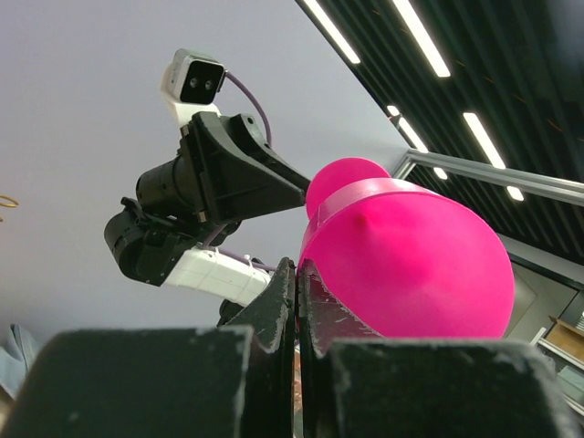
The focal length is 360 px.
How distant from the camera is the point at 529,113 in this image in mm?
2384

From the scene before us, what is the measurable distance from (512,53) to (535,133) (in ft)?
2.46

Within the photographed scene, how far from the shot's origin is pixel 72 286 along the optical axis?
2.510ft

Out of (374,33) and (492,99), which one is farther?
(374,33)

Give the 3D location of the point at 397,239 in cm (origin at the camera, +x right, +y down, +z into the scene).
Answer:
(5.2, 1.0, 18.3)

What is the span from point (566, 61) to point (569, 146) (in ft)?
2.39

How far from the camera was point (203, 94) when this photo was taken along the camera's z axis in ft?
1.10

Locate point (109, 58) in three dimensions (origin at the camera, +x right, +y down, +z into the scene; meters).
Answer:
(-0.354, -0.305, 0.669)

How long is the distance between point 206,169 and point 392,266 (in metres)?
0.19

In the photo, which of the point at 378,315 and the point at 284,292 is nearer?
the point at 284,292

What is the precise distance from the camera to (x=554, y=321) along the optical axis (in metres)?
3.87

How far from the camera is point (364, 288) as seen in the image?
0.19 metres

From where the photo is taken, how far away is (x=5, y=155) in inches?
25.42

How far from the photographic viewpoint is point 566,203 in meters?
3.09

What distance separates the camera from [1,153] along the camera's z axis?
2.105 feet

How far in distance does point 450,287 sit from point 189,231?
12.26 inches

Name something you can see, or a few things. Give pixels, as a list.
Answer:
- pink wine glass (411, 265)

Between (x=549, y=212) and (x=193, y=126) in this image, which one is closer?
(x=193, y=126)
